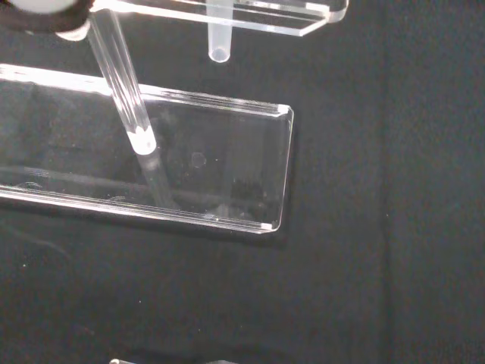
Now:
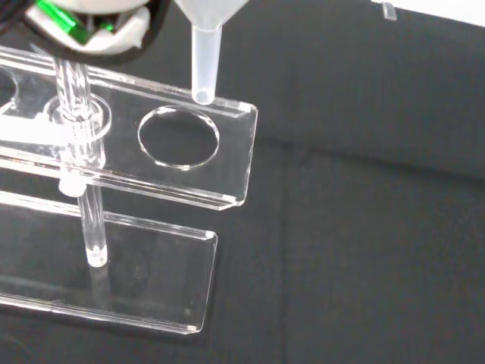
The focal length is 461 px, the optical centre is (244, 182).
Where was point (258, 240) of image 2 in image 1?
[347, 114]
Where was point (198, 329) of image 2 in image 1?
[274, 227]
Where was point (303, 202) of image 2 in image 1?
[407, 61]
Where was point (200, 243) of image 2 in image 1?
[271, 121]
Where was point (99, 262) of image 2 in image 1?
[146, 148]
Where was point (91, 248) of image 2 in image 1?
[133, 130]
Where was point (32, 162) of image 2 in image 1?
out of view
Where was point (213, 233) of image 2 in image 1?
[287, 108]
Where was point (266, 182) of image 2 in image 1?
[355, 37]
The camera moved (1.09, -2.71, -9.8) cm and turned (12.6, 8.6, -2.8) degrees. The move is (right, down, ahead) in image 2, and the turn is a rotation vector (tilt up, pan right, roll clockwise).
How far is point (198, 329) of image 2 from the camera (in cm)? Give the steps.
Match in image 1: (274, 227)
Lens distortion: small
With the camera's turn undone = (274, 227) rotated by (-12.6, -8.6, 2.8) degrees = (199, 333)
Shift in y = 333 - 329 = 4 px, too small to triangulate
Depth by eye: about 38.8 cm
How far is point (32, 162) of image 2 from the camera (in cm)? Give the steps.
Match in image 1: out of view, so can't triangulate
Depth by eye: about 23.8 cm
